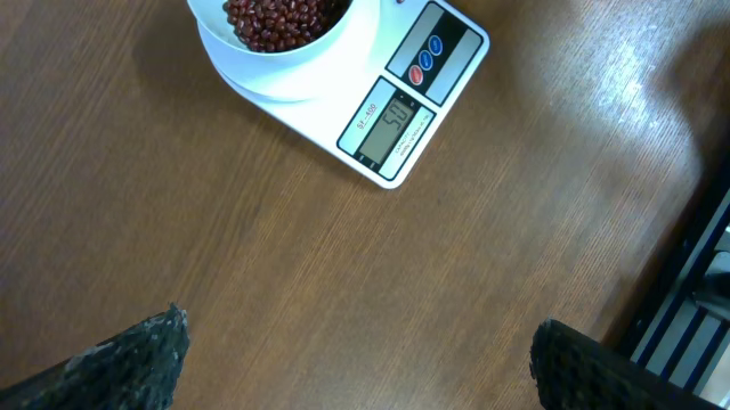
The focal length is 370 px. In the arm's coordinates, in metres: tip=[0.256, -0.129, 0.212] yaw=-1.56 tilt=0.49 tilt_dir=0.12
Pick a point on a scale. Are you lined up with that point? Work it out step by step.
Scale: pixel (363, 97)
Spot straight below the gripper: (380, 253)
Error right in the image ≈ -0.014 m
Error up in the image ≈ 0.126 m
Image right, in the arm's axes = (cos(yaw), sin(yaw)) = (cos(-1.56), sin(-1.56)) = (0.011, -1.000)
Image up, in the arm's axes = (-sin(yaw), cos(yaw)) = (1.000, 0.011)
Move = error right × image right + error up × image up = -0.014 × (0.011, -1.000) + 0.126 × (1.000, 0.011) = (0.126, 0.015) m
New position = tip + move = (0.256, -0.129) + (0.126, 0.015) = (0.382, -0.114) m
Length of the move = √(0.126² + 0.015²) = 0.127 m
Lined up (within 0.02 m)? 0.127 ≥ 0.02, so no
